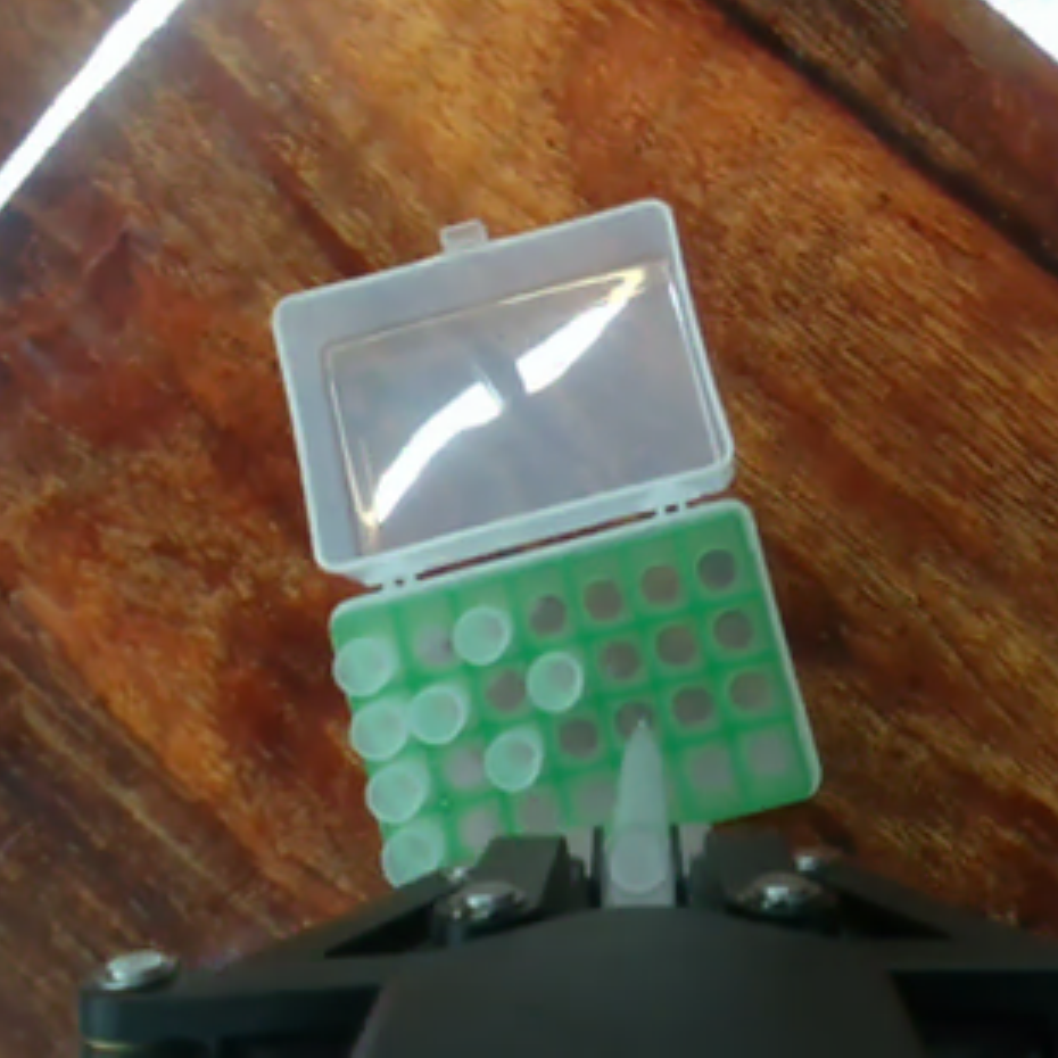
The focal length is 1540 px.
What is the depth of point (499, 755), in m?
0.429
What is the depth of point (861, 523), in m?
0.566
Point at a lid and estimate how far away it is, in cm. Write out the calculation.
Position in the image: (503, 404)
Edges: (299, 437), (698, 333)
Size in pixels = √((698 - 299)² + (437 - 333)²) = 412 px
Actual size ≈ 12.6 cm
Depth = focal length × actual size / size in pixels = 1540 × 12.6 / 412 = 47.1 cm
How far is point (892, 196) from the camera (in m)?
0.568
